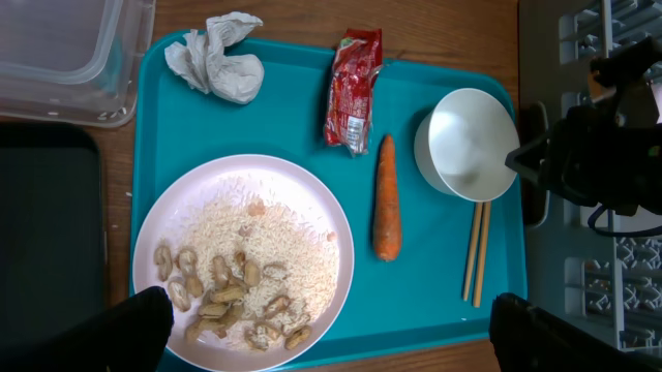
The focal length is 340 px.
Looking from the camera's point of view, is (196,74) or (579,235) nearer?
(196,74)

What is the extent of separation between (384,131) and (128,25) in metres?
0.250

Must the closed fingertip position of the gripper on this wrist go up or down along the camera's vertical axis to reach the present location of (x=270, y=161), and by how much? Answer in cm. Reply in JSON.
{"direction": "up", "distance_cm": 5.6}

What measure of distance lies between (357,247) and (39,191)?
27.5 cm

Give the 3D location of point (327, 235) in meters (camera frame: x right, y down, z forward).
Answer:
(-0.004, 0.046, 0.326)

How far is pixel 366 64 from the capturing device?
340mm

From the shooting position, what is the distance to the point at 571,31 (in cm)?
39.0

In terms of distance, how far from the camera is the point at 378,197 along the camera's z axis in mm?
344

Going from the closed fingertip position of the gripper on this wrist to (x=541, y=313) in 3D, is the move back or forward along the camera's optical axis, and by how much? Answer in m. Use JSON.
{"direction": "back", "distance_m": 0.018}

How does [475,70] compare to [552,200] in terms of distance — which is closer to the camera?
[552,200]

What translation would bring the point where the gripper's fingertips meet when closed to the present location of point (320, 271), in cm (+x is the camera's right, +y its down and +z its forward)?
(-1.0, 4.7, 22.6)

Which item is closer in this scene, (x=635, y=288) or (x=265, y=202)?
(x=265, y=202)

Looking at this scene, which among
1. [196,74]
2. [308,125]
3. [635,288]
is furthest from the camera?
[635,288]

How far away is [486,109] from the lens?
1.187 ft

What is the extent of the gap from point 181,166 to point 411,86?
0.260m

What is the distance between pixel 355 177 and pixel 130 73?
0.730 feet

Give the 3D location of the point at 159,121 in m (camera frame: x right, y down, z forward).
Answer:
(-0.152, -0.058, 0.295)

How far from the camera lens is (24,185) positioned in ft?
0.850

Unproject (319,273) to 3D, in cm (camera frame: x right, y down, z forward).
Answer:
(-1.2, 8.2, 32.1)

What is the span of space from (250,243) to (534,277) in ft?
1.101

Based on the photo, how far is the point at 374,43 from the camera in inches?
13.26

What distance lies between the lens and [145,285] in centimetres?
26.7

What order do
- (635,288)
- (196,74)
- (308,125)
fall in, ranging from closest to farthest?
(196,74), (308,125), (635,288)

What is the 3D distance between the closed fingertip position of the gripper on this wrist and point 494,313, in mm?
47

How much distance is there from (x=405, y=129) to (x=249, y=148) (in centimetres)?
17.3

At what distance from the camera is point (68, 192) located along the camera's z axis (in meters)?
0.268

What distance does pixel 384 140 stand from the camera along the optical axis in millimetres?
366
